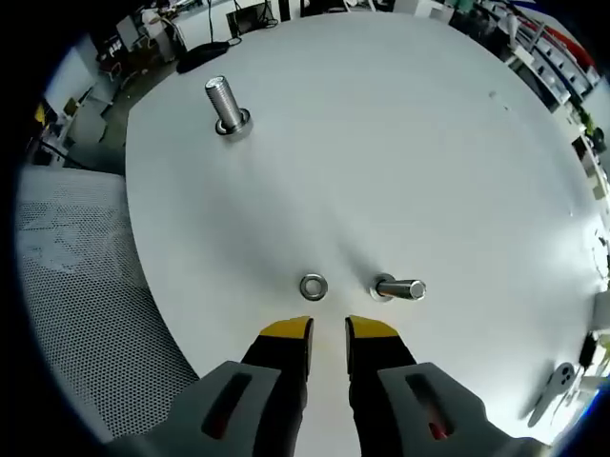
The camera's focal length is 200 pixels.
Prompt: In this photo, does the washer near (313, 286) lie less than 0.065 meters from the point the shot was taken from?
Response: No

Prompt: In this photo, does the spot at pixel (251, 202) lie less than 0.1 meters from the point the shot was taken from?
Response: No

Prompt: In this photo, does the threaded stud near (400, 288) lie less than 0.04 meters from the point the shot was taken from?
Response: No

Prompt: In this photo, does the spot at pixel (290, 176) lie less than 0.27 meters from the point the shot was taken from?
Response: Yes

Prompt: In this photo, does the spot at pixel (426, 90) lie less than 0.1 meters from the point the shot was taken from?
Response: No

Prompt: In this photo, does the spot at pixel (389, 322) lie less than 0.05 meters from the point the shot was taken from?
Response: No

